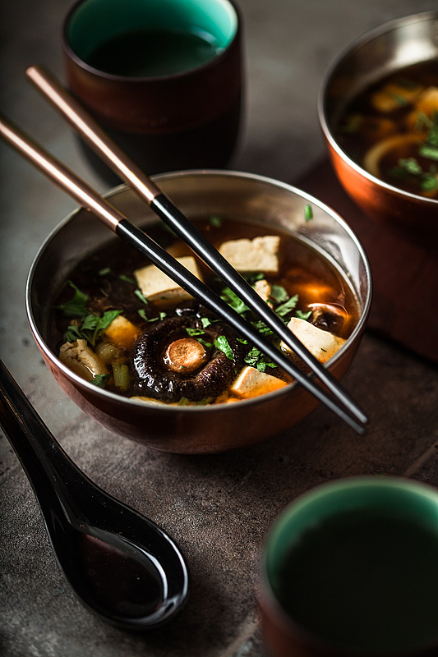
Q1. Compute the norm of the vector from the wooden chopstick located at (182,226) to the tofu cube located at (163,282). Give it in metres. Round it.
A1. roughly 0.03 m

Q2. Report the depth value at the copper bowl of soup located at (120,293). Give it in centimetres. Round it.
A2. roughly 42 cm

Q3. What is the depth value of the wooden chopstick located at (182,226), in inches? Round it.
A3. roughly 16 in

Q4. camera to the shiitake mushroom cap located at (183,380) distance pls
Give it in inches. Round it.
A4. roughly 15 in

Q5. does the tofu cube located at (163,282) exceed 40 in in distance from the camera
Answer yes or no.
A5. no

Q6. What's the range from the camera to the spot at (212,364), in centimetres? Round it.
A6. roughly 38 cm

